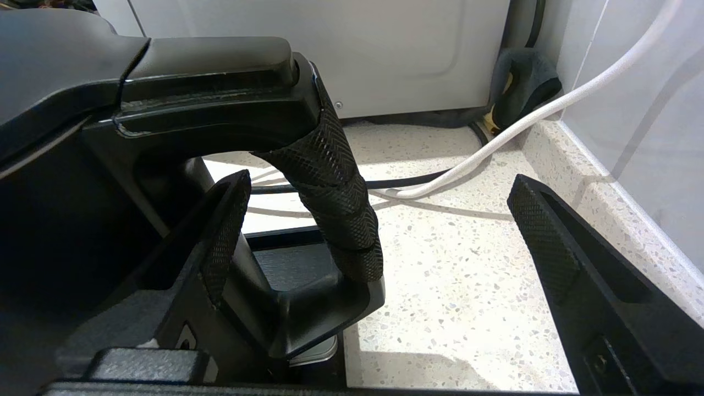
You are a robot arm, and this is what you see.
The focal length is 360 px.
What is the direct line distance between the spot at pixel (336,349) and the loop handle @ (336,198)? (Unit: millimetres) 135 mm.
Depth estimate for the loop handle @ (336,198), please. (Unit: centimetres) 10.9 cm.
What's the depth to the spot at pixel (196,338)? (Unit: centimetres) 7.9 cm.
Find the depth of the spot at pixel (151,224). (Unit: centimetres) 9.7 cm.
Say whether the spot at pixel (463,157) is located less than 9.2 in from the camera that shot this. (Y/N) N.
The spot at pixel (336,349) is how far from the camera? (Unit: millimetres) 210 mm.
